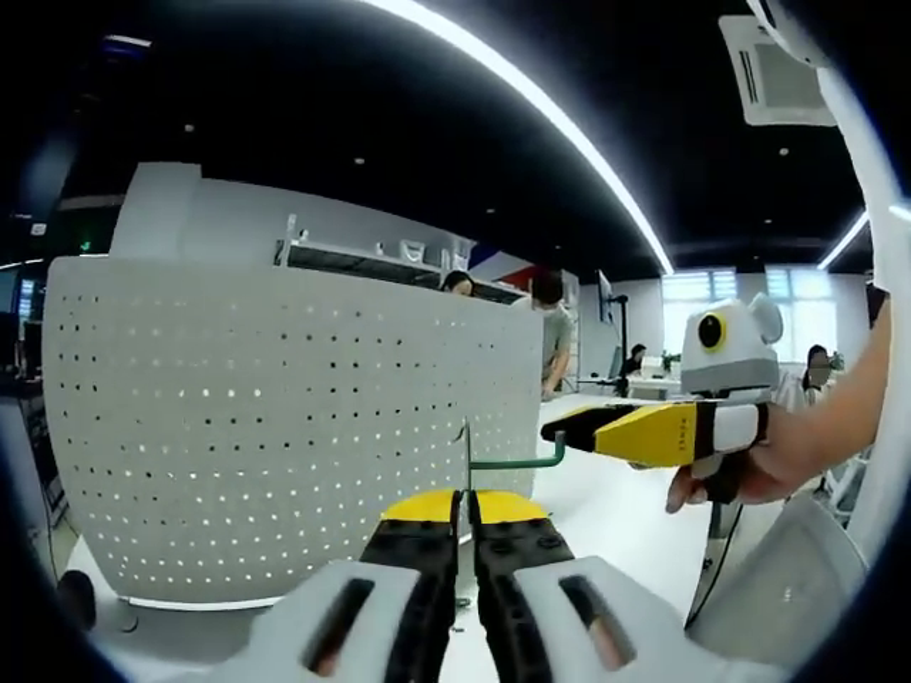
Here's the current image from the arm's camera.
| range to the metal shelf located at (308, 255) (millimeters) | 2168 |
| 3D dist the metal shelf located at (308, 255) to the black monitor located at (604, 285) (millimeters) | 2306 |
